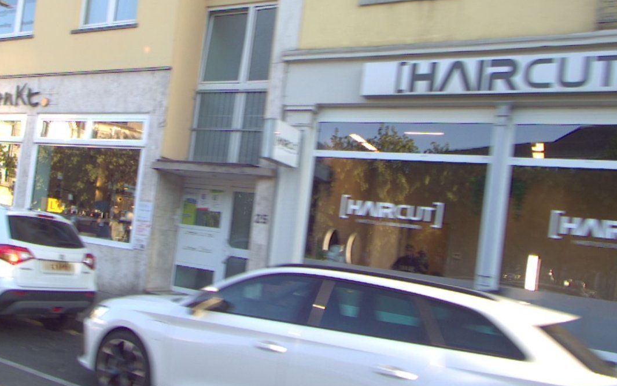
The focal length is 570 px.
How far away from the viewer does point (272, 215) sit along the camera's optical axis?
971cm

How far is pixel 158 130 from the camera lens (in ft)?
35.3

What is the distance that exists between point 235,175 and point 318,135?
165 cm

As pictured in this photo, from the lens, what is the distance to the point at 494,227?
840 cm

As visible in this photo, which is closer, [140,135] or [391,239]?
[140,135]

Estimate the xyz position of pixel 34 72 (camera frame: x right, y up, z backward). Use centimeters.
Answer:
(-621, 267, -1236)

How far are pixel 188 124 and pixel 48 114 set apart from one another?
340 cm

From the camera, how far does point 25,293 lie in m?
6.17

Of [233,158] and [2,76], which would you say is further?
[2,76]

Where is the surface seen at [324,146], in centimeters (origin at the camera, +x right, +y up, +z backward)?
(25, 79, -1035)

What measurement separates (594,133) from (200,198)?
22.0 ft

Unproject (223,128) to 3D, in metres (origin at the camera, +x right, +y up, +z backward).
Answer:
(-1.68, 1.21, -11.19)

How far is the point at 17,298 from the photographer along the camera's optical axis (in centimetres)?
602

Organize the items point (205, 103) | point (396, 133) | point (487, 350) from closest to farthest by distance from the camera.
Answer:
1. point (487, 350)
2. point (396, 133)
3. point (205, 103)

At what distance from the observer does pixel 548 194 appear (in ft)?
42.8

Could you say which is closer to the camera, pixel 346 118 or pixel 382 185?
pixel 346 118

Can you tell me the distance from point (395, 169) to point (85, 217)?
877cm

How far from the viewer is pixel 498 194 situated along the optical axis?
8.41 meters

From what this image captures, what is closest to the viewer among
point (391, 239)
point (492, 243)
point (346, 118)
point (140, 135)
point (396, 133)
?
point (492, 243)

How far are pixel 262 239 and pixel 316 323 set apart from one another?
218 inches

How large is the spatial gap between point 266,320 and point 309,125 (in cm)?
563

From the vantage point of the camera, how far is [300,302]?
4.34 meters

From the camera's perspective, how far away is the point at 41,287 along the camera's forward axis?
251 inches
